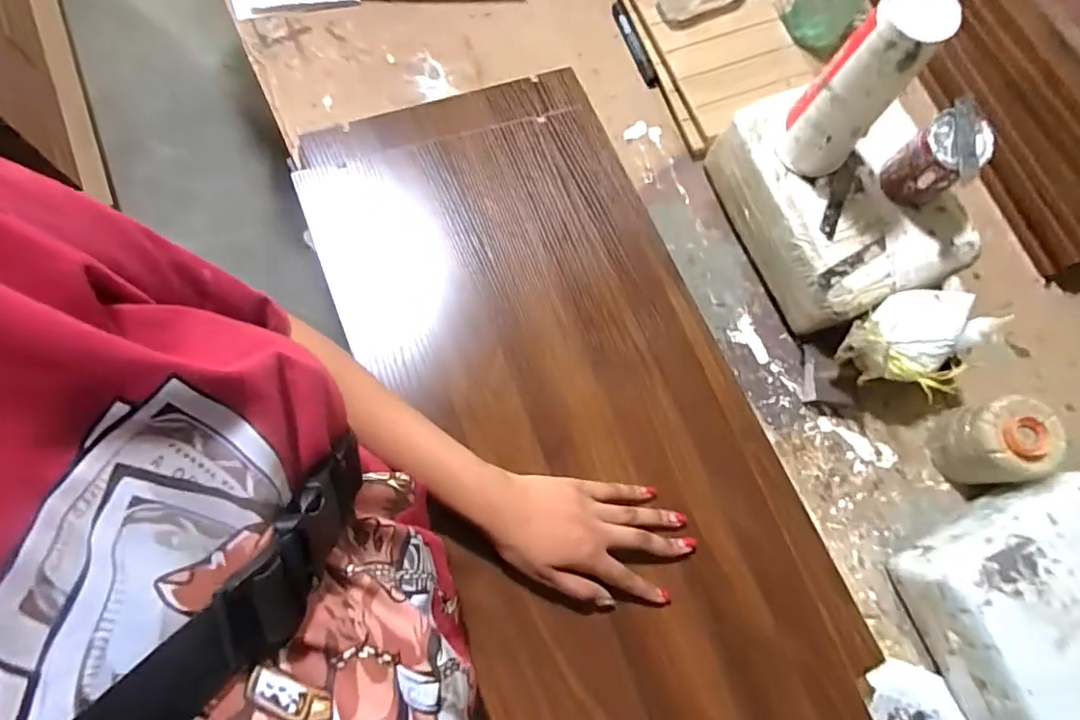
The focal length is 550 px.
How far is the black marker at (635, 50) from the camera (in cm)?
74.2
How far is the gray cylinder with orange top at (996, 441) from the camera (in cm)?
61.3
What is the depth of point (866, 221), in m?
0.602
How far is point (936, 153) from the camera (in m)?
0.541
